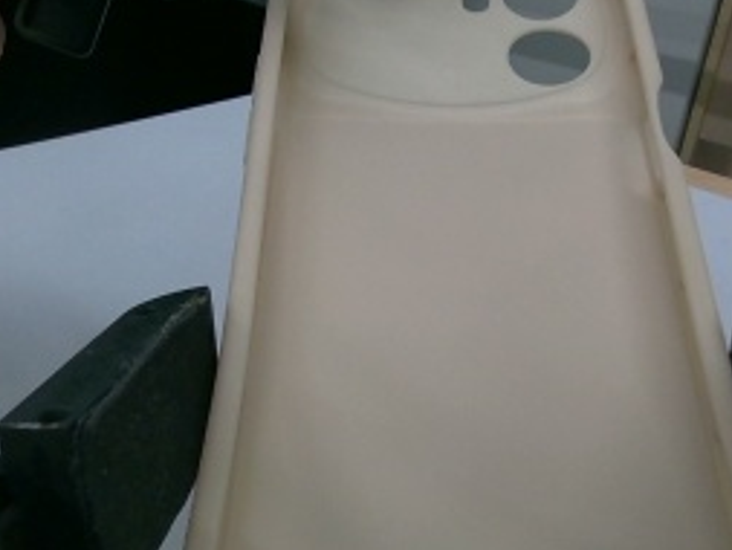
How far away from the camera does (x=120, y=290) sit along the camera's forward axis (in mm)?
303

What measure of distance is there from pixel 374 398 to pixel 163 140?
0.420m

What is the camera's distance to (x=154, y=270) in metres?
0.320

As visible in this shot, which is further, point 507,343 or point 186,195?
point 186,195

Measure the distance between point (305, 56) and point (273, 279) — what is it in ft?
0.218

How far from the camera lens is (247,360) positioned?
0.316 feet

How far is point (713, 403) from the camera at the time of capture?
0.085 metres

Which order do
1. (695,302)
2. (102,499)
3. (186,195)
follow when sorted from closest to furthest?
(102,499)
(695,302)
(186,195)

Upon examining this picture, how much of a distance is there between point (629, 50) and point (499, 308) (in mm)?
88

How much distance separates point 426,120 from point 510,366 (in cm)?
6.9

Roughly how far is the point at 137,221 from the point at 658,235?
31.1 cm

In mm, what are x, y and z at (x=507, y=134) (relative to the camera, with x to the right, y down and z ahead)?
(32, -32, 140)

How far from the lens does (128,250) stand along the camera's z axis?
1.103 feet

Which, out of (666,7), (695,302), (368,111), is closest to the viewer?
(695,302)

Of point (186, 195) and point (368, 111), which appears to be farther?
point (186, 195)

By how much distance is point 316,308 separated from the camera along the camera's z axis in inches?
4.21

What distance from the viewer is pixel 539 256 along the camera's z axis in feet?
0.367

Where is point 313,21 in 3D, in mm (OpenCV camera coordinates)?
(-12, -61, 154)

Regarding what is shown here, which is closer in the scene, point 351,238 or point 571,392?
point 571,392

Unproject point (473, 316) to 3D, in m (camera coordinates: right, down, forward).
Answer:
(0.018, 0.007, 0.104)

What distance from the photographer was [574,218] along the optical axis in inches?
4.65

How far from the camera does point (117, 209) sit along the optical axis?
37.5cm

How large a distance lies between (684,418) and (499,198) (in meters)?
0.055
